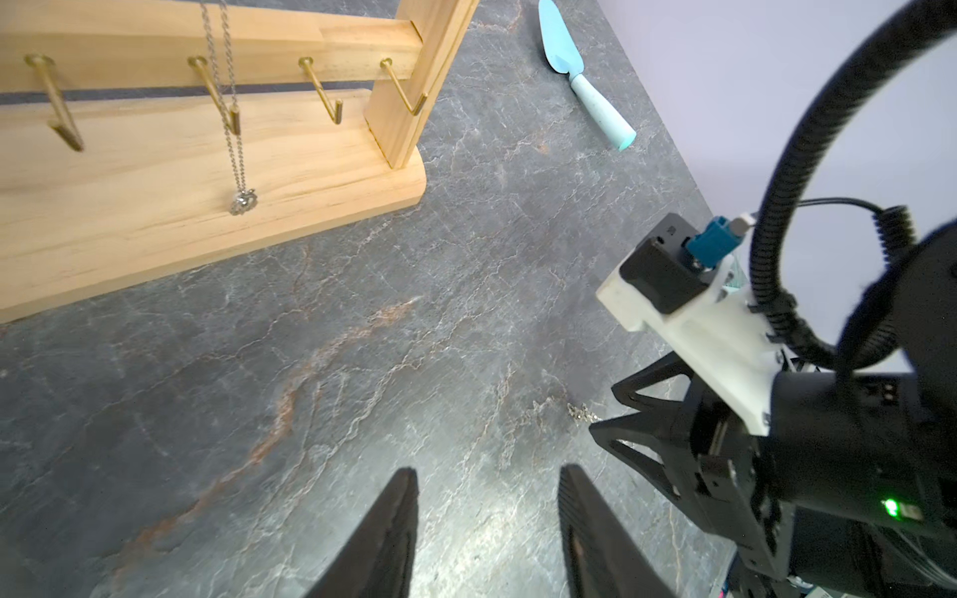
Where is the jewelry display stand at (114, 215) left-right relative to the gripper fingers, and how far?
A. 171 millimeters right
B. 171 millimeters left
Answer:
B
If I'm looking through this camera, how far away is the jewelry display stand at (114, 215)?
A. 156 millimeters
B. 239 millimeters
C. 67 millimeters
D. 102 millimeters
Answer:
A
